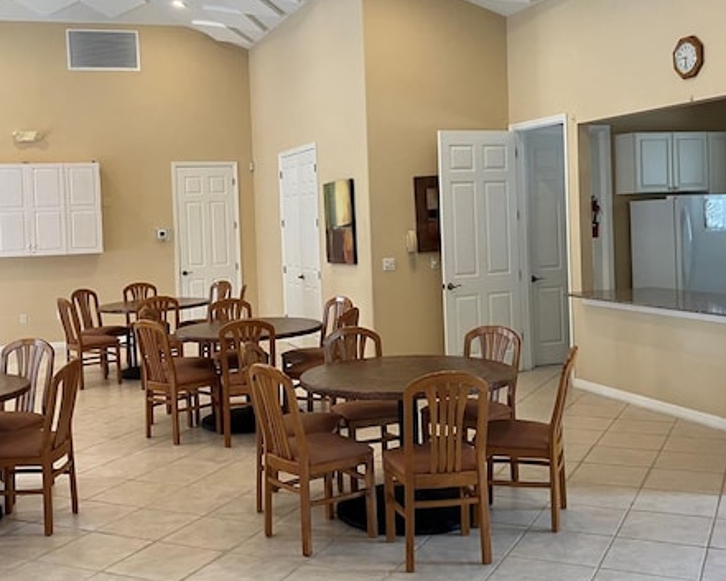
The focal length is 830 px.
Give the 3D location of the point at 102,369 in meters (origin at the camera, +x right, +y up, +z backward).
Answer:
(-2.69, -0.82, -8.52)

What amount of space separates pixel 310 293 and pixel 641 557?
5.66 m

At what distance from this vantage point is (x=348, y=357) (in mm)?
5566

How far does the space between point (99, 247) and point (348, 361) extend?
20.7 feet

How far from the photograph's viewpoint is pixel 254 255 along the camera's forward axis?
11.2m

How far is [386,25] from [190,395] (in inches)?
146

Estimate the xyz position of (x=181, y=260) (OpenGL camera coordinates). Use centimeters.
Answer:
(-238, 39, -1082)

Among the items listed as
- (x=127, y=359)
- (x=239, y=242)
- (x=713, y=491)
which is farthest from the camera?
(x=239, y=242)

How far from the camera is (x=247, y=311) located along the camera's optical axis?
303 inches

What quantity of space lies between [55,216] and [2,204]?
63 cm

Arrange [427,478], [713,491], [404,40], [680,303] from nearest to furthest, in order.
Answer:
1. [427,478]
2. [713,491]
3. [680,303]
4. [404,40]

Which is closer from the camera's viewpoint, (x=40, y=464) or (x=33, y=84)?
(x=40, y=464)

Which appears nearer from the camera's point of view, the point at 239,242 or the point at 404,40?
the point at 404,40

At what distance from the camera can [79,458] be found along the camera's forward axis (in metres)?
5.58

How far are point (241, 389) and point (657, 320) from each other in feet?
10.3

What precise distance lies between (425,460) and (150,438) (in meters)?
2.88

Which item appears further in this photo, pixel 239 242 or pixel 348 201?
pixel 239 242

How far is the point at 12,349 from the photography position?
5.09 m

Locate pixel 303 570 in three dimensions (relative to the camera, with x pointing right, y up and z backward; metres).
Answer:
(-0.26, -1.23, -3.74)

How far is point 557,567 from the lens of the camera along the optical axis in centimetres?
374

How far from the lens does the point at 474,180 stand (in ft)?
24.8

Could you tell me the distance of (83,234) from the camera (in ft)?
33.2

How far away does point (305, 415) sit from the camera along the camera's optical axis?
15.4ft
